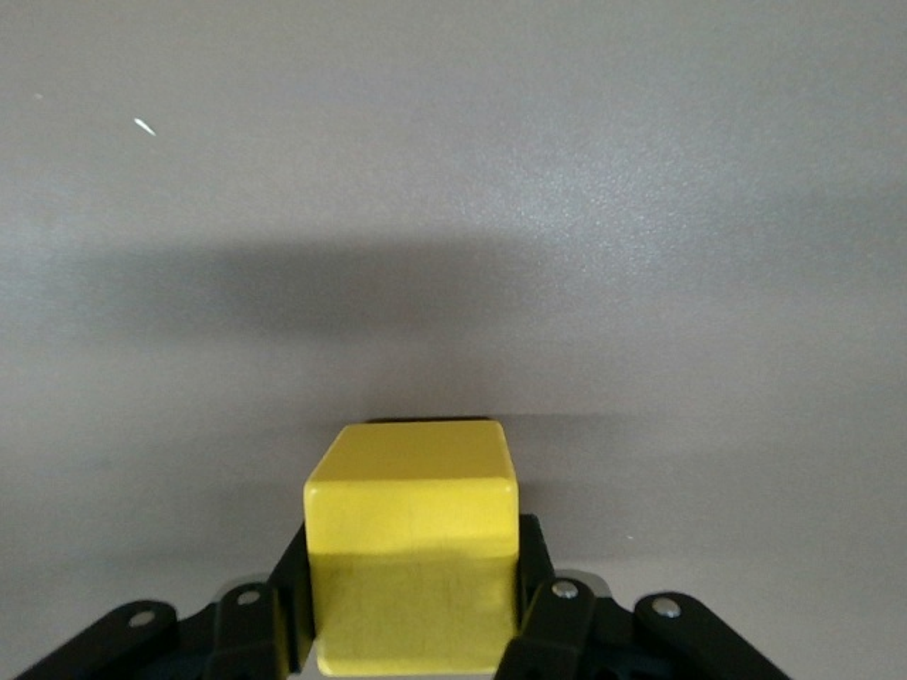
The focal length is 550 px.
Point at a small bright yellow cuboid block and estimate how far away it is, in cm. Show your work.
Pixel: (411, 502)
Edges: (309, 551), (517, 545)
Span in pixels = sqrt((517 - 309)^2 + (551 - 545)^2) = 208 px
Physical span: about 4.8 cm
Depth = focal length * physical span / span in pixels = 550 * 4.8 / 208 = 12.7 cm
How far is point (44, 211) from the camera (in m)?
0.165
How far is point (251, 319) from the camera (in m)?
0.169
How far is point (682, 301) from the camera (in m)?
0.166
